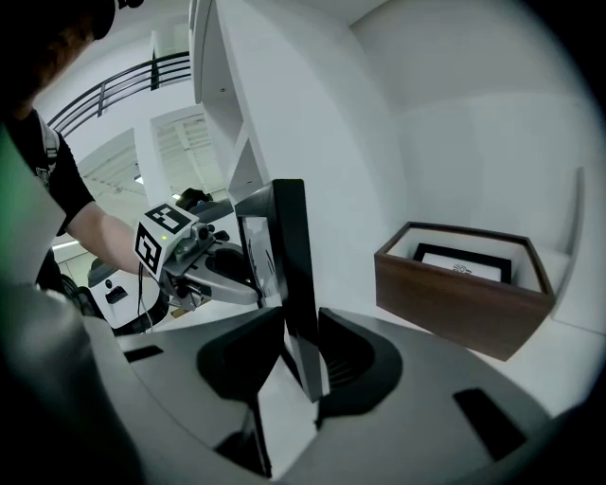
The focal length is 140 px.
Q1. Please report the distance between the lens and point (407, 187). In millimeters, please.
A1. About 194 mm

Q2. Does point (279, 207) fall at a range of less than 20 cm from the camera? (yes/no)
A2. Yes

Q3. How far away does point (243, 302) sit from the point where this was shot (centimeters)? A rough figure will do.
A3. About 16 cm

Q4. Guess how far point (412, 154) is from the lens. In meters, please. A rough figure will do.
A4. About 0.18 m

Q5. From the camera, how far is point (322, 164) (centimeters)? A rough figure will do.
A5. About 11 cm

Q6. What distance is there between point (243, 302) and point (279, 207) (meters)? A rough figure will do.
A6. About 0.14 m

